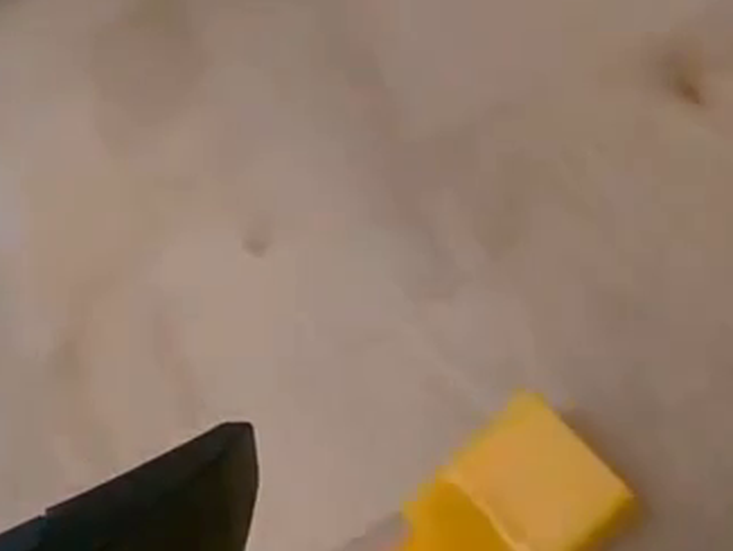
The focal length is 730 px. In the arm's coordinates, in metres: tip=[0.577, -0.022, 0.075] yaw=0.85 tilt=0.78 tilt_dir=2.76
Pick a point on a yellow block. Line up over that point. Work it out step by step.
Yellow block: at (526, 500)
Spot straight below the gripper: (572, 503)
Offset right in the image ≈ -0.009 m
Offset up in the image ≈ 0.001 m
Image right, in the arm's axes = (cos(yaw), sin(yaw)) = (cos(0.85), sin(0.85)) = (0.660, 0.751)
Image up, in the arm's axes = (-sin(yaw), cos(yaw)) = (-0.751, 0.660)
Move = offset right × image right + offset up × image up = -0.009 × (0.660, 0.751) + 0.001 × (-0.751, 0.660) = (-0.007, -0.006) m
New position = tip + move = (0.577, -0.022) + (-0.007, -0.006) = (0.570, -0.028) m
Distance to move = √((-0.007)² + (-0.006)²) = 0.009 m
Lined up before moving (within 0.02 m)? 0.009 < 0.02, so yes
